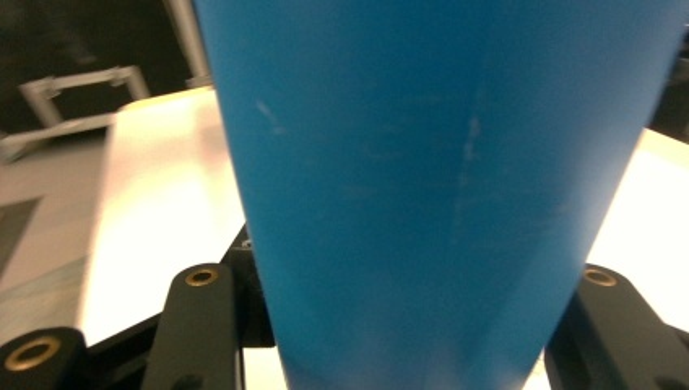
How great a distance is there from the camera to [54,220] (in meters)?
1.397

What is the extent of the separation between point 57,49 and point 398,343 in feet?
7.087

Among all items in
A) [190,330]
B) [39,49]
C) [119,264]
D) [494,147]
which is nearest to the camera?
[494,147]

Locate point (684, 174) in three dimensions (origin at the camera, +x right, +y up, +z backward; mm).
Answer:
(306, 18, -315)

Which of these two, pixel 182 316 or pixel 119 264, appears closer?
pixel 182 316

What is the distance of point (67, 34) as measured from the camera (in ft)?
5.227

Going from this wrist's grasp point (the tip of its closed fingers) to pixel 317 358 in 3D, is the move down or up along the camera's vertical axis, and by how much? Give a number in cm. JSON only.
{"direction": "down", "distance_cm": 2.3}

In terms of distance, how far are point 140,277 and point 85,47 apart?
6.231 ft

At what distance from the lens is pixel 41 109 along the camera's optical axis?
1739 millimetres

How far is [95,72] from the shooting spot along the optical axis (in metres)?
1.708

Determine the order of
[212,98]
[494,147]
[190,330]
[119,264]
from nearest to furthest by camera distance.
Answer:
[494,147] < [190,330] < [119,264] < [212,98]

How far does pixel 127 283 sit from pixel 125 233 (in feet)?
0.194

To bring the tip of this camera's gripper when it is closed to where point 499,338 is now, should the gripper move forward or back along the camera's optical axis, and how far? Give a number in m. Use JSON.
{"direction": "back", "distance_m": 0.055}

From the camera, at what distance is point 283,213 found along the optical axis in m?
0.048

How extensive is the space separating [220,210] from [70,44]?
187.9cm

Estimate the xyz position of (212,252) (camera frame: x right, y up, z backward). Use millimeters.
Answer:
(-101, -45, -271)

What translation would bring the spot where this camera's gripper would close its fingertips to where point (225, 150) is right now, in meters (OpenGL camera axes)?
(-0.141, 0.056, -0.280)

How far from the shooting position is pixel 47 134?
1.803 meters

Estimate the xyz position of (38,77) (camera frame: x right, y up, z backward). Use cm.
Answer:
(-144.7, 55.6, -166.1)

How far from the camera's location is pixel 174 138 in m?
0.420

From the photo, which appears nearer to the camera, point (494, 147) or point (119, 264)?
point (494, 147)

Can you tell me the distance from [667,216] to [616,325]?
298mm

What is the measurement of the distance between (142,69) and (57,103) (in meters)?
0.447

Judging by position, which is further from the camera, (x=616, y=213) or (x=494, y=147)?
(x=616, y=213)

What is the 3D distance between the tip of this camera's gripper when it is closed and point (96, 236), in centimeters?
28.2

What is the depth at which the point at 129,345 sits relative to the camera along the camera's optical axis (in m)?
0.067

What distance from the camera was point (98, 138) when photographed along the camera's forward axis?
1.924 m
